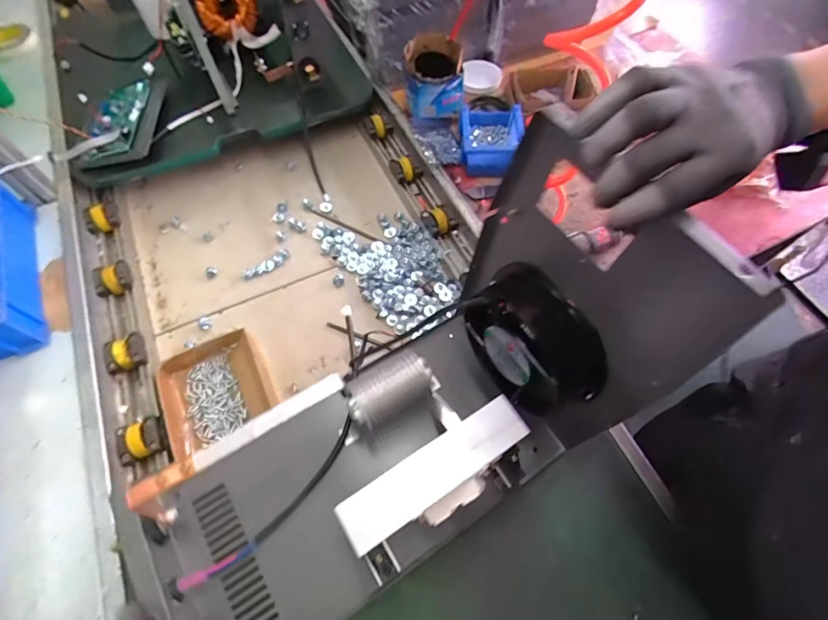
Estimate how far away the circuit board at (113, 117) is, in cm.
77.8
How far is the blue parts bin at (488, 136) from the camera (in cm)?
78.8
